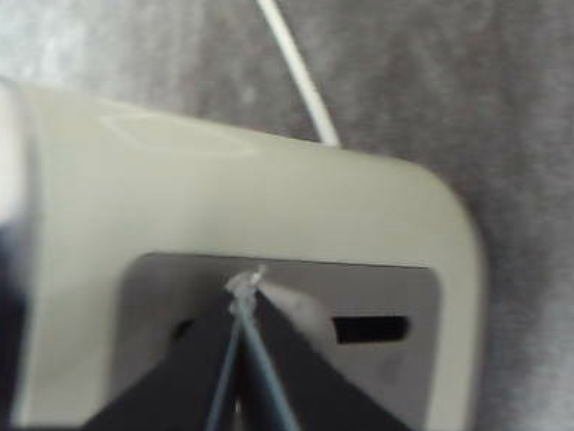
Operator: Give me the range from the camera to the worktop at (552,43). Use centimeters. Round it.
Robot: Approximately 23 cm.
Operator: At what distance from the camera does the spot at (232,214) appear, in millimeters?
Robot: It's about 158 mm away.
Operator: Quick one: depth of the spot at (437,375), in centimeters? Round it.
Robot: The spot at (437,375) sits about 21 cm away.
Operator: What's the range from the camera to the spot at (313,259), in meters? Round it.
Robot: Roughly 0.17 m from the viewpoint.
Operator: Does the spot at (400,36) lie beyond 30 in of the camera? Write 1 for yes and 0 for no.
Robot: 0
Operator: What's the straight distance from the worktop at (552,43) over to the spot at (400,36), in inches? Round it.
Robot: Roughly 3 in.
